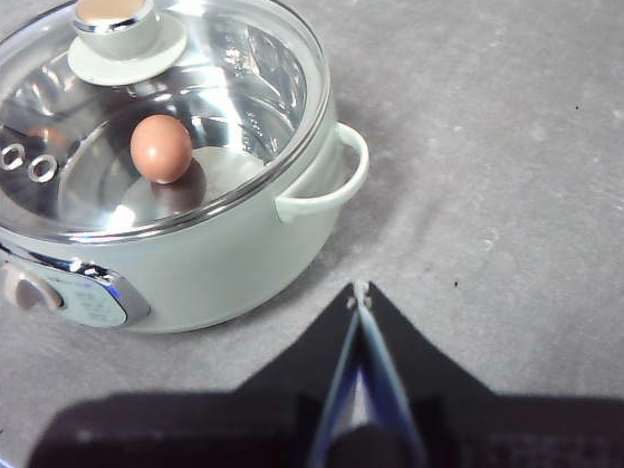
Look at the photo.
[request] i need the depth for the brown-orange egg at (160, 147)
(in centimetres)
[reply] 35.9 centimetres
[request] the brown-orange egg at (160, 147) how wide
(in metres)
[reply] 0.042 metres
